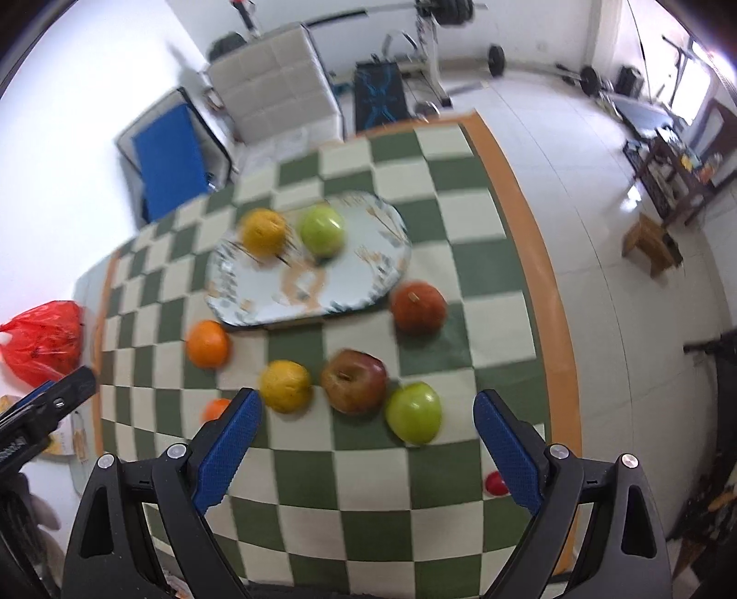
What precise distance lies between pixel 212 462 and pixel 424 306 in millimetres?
217

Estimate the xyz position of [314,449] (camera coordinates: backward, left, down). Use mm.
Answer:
(-285, 57, 151)

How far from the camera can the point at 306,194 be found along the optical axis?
386 mm

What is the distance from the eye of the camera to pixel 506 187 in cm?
32.2

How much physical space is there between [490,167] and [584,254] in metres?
0.978

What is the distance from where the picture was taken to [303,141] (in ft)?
2.797

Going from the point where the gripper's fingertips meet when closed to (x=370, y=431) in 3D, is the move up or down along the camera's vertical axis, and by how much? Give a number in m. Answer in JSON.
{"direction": "down", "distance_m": 0.088}

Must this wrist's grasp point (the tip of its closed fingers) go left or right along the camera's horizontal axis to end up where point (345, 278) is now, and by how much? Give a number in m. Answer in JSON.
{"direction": "left", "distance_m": 0.025}

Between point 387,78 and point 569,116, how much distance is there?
1.217 m

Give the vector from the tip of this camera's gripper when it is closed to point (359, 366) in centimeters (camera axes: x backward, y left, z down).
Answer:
(-12.1, 0.7, 1.1)

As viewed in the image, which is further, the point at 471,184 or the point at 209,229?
the point at 209,229

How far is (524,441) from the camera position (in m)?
0.072

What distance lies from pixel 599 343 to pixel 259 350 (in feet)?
3.826

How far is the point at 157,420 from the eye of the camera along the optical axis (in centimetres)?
33.9

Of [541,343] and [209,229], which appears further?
[209,229]

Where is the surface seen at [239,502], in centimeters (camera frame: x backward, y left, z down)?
(-28.1, 16.3, 24.5)

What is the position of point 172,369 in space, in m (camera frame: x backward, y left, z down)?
(-0.356, 0.296, 0.087)

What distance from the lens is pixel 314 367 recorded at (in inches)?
12.26

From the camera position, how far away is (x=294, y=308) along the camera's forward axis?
1.048ft

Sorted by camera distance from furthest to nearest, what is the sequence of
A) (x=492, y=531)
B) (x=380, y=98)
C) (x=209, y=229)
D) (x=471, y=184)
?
(x=380, y=98)
(x=209, y=229)
(x=471, y=184)
(x=492, y=531)

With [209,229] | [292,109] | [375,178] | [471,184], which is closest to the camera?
[471,184]

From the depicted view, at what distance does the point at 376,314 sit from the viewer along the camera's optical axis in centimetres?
31.3

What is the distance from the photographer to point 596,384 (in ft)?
2.614

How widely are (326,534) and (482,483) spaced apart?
0.604 feet

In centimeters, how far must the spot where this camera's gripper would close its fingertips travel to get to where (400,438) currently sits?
14.9

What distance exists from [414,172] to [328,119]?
2.446 feet
